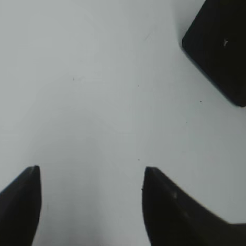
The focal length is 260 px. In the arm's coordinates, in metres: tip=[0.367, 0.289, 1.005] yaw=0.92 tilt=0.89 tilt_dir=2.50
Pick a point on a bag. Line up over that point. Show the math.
Bag: pixel (222, 47)
Going straight down, the gripper lands at: (91, 237)
Gap right in the image ≈ 0.181 m
Gap up in the image ≈ 0.236 m
Image right, in the arm's axes = (cos(yaw), sin(yaw)) = (cos(0.92), sin(0.92)) = (0.606, 0.796)
Image up, in the arm's axes = (-sin(yaw), cos(yaw)) = (-0.796, 0.606)
Move = gap right · image right + gap up · image up = 0.181 · (0.606, 0.796) + 0.236 · (-0.796, 0.606) = (-0.078, 0.287) m
Goal = tip + move = (0.367, 0.289) + (-0.078, 0.287) = (0.289, 0.576) m
Length of the move = √((-0.078)² + 0.287²) = 0.297 m
Already lined up (within 0.02 m)? 0.297 ≥ 0.02, so no
